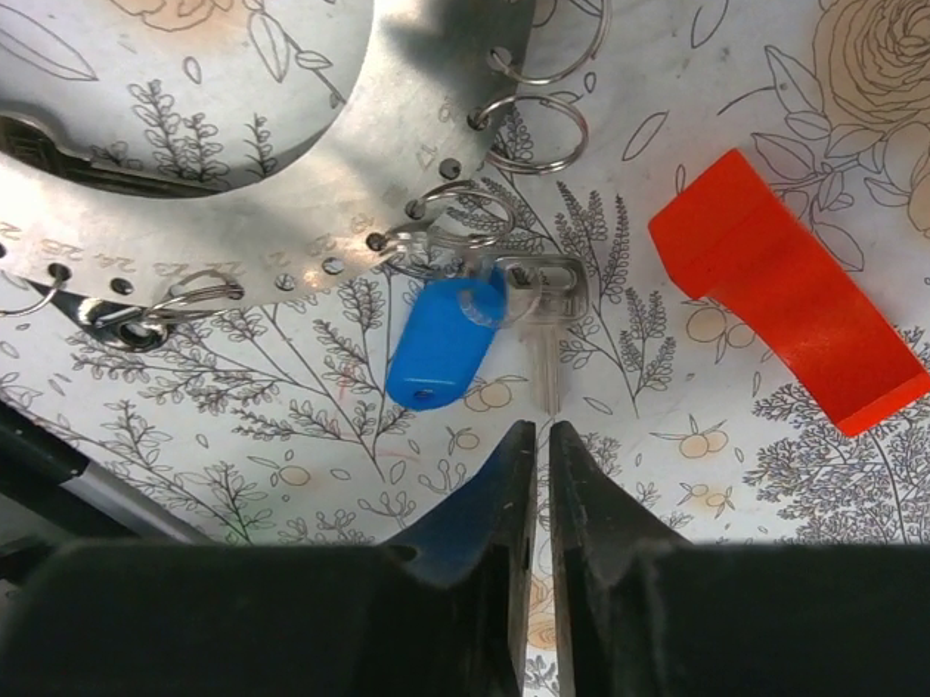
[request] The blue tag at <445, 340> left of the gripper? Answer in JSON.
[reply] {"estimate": true}
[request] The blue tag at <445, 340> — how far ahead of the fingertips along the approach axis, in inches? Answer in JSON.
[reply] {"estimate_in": 0.7}
